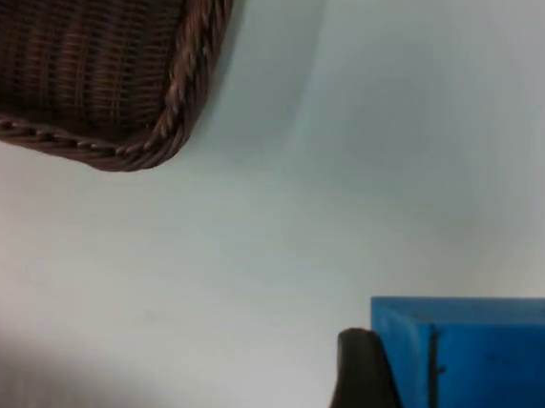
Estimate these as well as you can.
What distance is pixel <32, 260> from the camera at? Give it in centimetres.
Around 36.6 centimetres.
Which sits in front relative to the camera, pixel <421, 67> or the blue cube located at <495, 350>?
The blue cube located at <495, 350>.
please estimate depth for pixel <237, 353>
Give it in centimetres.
Around 34.5 centimetres.
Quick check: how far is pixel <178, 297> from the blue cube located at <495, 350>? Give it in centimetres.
Around 29.3 centimetres.
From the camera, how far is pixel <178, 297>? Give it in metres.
Around 0.354 metres.
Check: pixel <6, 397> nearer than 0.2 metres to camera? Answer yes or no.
No.
